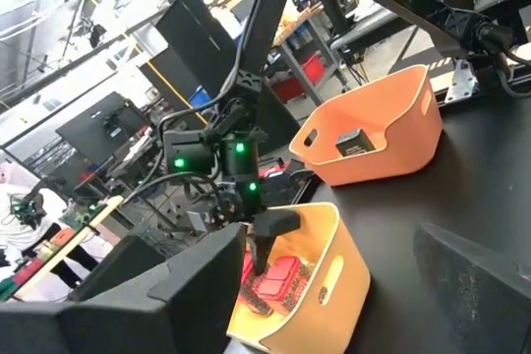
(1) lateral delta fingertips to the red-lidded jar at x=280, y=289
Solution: Left: 1.5 inches
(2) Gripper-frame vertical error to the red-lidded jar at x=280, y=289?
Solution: Down: 8.5 inches
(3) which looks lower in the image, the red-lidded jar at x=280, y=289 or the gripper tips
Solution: The red-lidded jar at x=280, y=289
